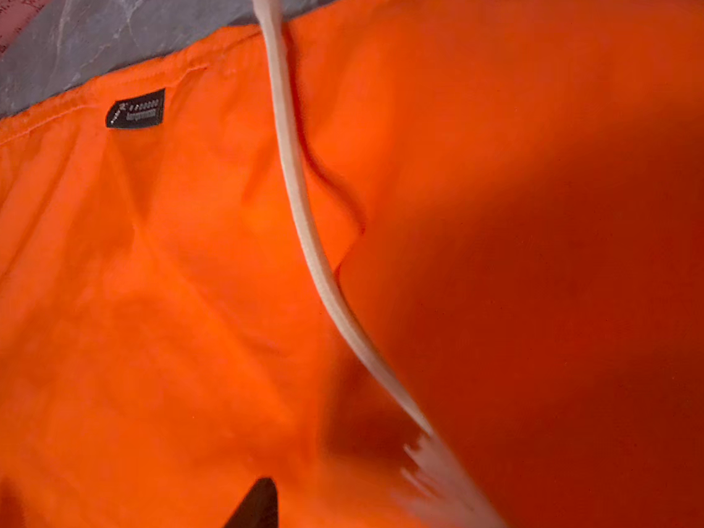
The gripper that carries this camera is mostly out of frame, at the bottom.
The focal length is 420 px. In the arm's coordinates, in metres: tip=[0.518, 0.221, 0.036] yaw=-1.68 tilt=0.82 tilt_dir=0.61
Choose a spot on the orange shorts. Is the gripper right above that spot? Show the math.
Orange shorts: at (168, 322)
Going straight down, the gripper lands at: (380, 492)
Offset right in the image ≈ -0.089 m
Offset up in the image ≈ 0.038 m
Image right, in the arm's axes = (cos(yaw), sin(yaw)) = (cos(-1.68), sin(-1.68)) = (-0.109, -0.994)
Image up, in the arm's axes = (-sin(yaw), cos(yaw)) = (0.994, -0.109)
Move = offset right * image right + offset up * image up = -0.089 * (-0.109, -0.994) + 0.038 * (0.994, -0.109) = (0.047, 0.084) m
New position = tip + move = (0.518, 0.221) + (0.047, 0.084) = (0.565, 0.305) m
Distance to move = sqrt(0.047^2 + 0.084^2) = 0.096 m
Lined up (within 0.02 m)? 0.096 >= 0.02, so no
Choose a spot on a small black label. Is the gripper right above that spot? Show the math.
Small black label: at (134, 110)
Going straight down, the gripper lands at: (380, 492)
Offset right in the image ≈ -0.124 m
Offset up in the image ≈ 0.123 m
Image right, in the arm's axes = (cos(yaw), sin(yaw)) = (cos(-1.68), sin(-1.68)) = (-0.109, -0.994)
Image up, in the arm's axes = (-sin(yaw), cos(yaw)) = (0.994, -0.109)
Move = offset right * image right + offset up * image up = -0.124 * (-0.109, -0.994) + 0.123 * (0.994, -0.109) = (0.136, 0.110) m
New position = tip + move = (0.518, 0.221) + (0.136, 0.110) = (0.654, 0.331) m
Distance to move = sqrt(0.136^2 + 0.110^2) = 0.175 m
Lined up (within 0.02 m)? 0.175 >= 0.02, so no
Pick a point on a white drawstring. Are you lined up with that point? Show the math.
White drawstring: at (296, 173)
Going straight down, the gripper lands at: (380, 492)
Offset right in the image ≈ -0.024 m
Offset up in the image ≈ 0.077 m
Image right, in the arm's axes = (cos(yaw), sin(yaw)) = (cos(-1.68), sin(-1.68)) = (-0.109, -0.994)
Image up, in the arm's axes = (-sin(yaw), cos(yaw)) = (0.994, -0.109)
Move = offset right * image right + offset up * image up = -0.024 * (-0.109, -0.994) + 0.077 * (0.994, -0.109) = (0.079, 0.015) m
New position = tip + move = (0.518, 0.221) + (0.079, 0.015) = (0.597, 0.236) m
Distance to move = sqrt(0.079^2 + 0.015^2) = 0.080 m
Lined up (within 0.02 m)? 0.080 >= 0.02, so no
